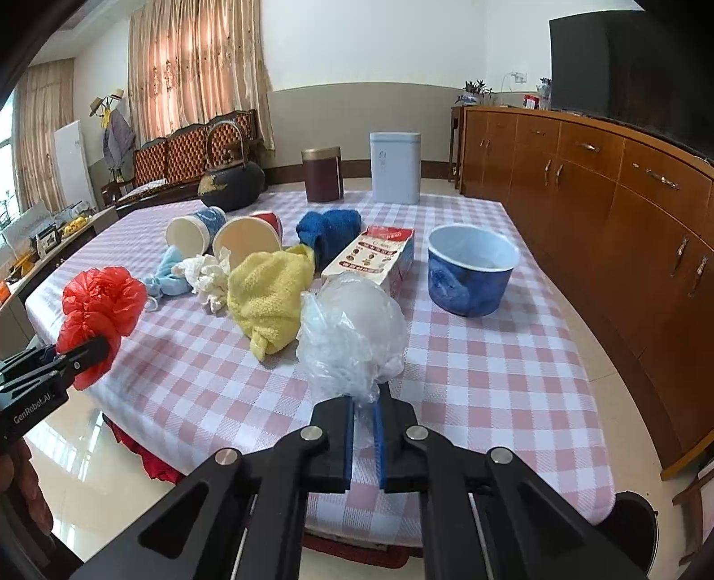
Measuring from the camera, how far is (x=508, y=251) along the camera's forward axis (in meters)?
0.210

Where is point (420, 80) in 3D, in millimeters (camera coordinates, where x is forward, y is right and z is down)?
(1955, 577, -1959)

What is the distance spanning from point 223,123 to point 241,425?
21.56 inches

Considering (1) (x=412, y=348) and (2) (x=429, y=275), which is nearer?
(1) (x=412, y=348)

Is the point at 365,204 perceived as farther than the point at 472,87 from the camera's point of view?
No

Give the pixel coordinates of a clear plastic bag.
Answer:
(353, 331)

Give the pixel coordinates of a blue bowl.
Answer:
[469, 270]

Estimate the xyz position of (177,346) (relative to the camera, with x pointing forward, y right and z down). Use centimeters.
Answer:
(20.1, -15.8, 4.7)

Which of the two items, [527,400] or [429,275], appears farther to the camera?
[429,275]

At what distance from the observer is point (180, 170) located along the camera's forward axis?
2181 millimetres

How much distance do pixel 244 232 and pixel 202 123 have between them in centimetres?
285.9

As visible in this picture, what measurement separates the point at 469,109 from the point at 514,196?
914mm

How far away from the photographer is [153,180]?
87.01 inches

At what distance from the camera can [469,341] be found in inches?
7.52

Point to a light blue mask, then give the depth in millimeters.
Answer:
(170, 278), 259 millimeters

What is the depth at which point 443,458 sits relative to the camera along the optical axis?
0.212 ft

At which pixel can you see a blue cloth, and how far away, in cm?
(328, 232), 26.7 cm

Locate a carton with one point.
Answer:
[371, 261]

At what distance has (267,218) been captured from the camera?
301 millimetres

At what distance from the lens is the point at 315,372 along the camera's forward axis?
10.9cm

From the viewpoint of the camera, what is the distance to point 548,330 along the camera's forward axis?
192mm

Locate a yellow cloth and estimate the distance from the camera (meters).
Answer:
(267,295), 0.182 meters

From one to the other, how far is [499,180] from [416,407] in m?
1.713
